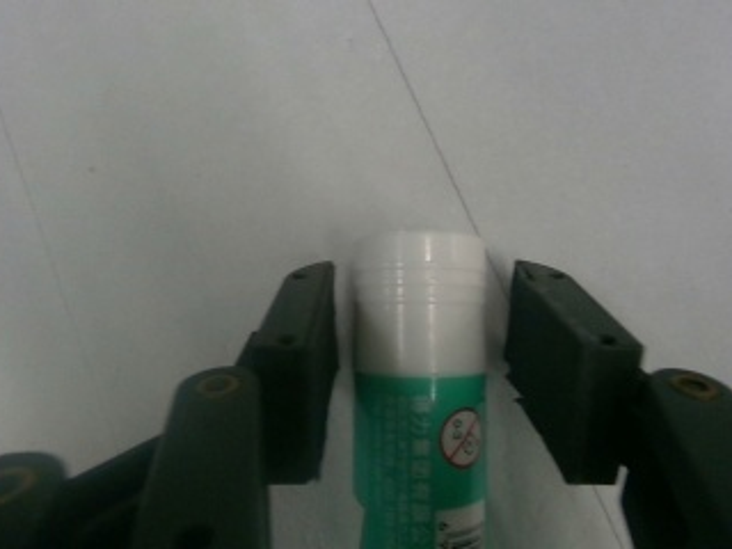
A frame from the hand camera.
Input: What's the depth of the white table seen at (126,172) in this frame? Round it.
Output: approximately 0.12 meters
Input: Depth estimate for the surface at (323,495), please. Round it.
Output: approximately 0.11 meters
Input: Please give distance of the white table seen at (126,172) from the surface at (550,483). Round it.
Output: approximately 0.12 meters
Input: I'd like to know which is nearer the camera: the white cap seen at (417,344) or the surface at (26,197).
Output: the white cap seen at (417,344)
Input: Can you tell if the surface at (46,234) is more than 0.2 meters away from the camera?
Output: nope
Input: Check whether the distance from the camera to the surface at (508,33) is below 0.05 meters.
Output: nope
